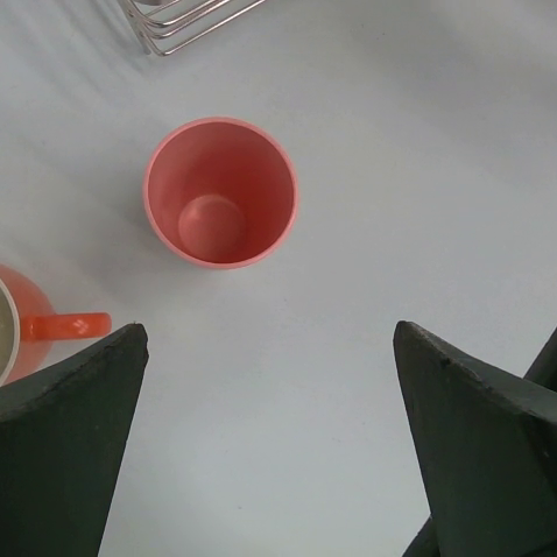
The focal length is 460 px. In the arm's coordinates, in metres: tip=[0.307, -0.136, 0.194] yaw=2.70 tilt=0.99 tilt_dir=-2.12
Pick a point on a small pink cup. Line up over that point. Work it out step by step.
Small pink cup: at (219, 183)
Spot straight below the gripper: (231, 330)
Offset right in the picture ≈ -0.010 m
Offset up in the picture ≈ 0.099 m
Picture right, in the arm's axes = (cos(yaw), sin(yaw)) = (cos(2.70), sin(2.70)) = (-0.904, 0.427)
Picture up, in the arm's axes = (-sin(yaw), cos(yaw)) = (-0.427, -0.904)
Move = offset right × picture right + offset up × picture up = -0.010 × (-0.904, 0.427) + 0.099 × (-0.427, -0.904) = (-0.033, -0.094) m
New position = tip + move = (0.307, -0.136) + (-0.033, -0.094) = (0.274, -0.230) m
Length of the move = √((-0.033)² + (-0.094)²) = 0.100 m
Lined up before moving (within 0.02 m)? 0.100 ≥ 0.02, so no
